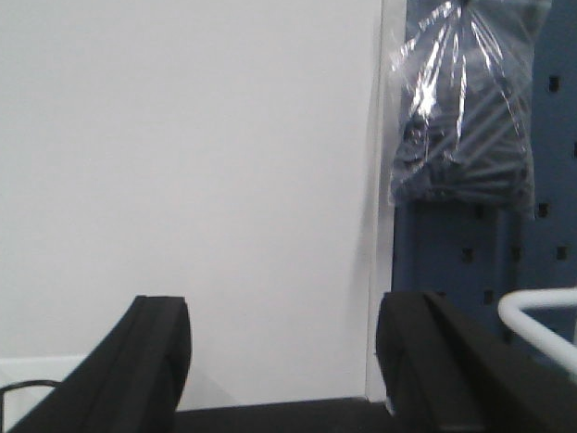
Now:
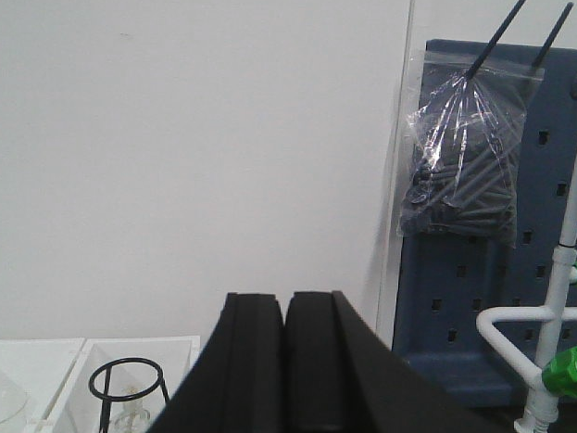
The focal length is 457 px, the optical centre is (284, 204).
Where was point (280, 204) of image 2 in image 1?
[237, 176]
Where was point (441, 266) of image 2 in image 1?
[442, 249]
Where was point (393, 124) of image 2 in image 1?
[374, 73]
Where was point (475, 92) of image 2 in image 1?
[472, 22]
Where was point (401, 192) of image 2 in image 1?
[390, 153]
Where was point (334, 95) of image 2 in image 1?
[300, 36]
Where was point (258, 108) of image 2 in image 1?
[204, 52]
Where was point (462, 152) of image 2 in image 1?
[462, 96]
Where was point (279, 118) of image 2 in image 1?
[231, 64]
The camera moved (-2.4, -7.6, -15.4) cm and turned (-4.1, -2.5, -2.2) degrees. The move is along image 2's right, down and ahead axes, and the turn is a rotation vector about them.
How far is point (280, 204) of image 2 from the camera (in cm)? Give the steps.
In image 1: (237, 176)
Lens distortion: small
Without the rotation = (237, 176) rotated by (4.1, 2.5, 2.2) degrees = (259, 142)
Parallax in y = 142 − 204 = -62 px
Pixels from centre = 142 − 204 = -62 px
Depth = (focal length × move down − pixels from centre × move ahead) / parallax = (457 × (-7.6) − (-62) × (-15.4)) / (-62) = (-3473.2 − 954.8) / (-62) = -4428 / (-62) = 71.4 cm
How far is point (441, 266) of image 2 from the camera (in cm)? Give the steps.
In image 1: (442, 249)
Lens distortion: small
Without the rotation = (442, 249) rotated by (4.1, 2.5, 2.2) degrees = (463, 223)
Parallax in y = 223 − 266 = -43 px
Pixels from centre = 223 − 204 = 19 px
Depth = (focal length × move down − pixels from centre × move ahead) / parallax = (457 × (-7.6) − 19 × (-15.4)) / (-43) = (-3473.2 − (-292.6)) / (-43) = -3180.6 / (-43) = 74.0 cm
